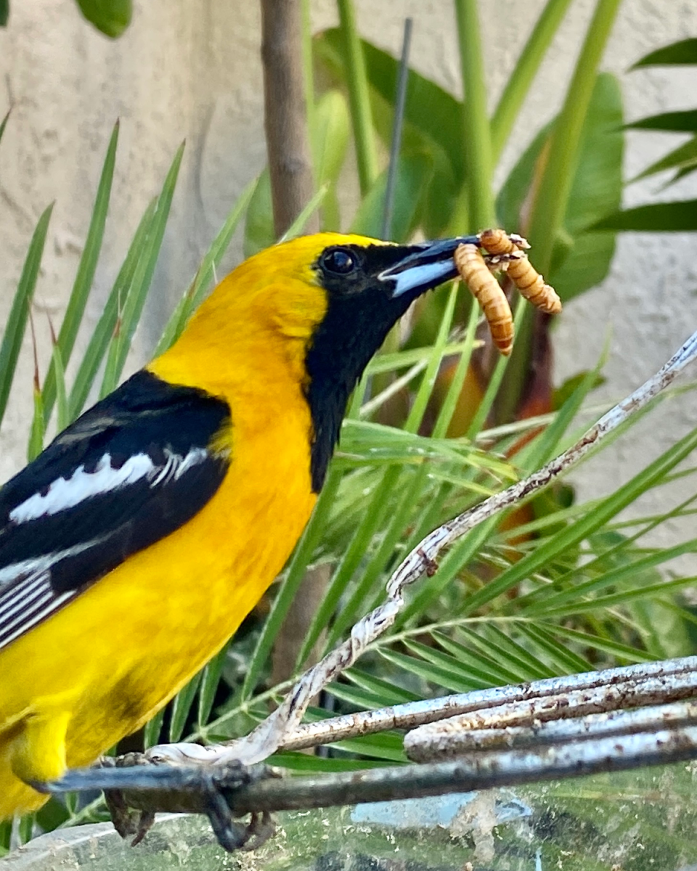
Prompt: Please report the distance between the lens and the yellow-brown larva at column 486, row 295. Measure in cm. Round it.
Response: About 26 cm from the camera.

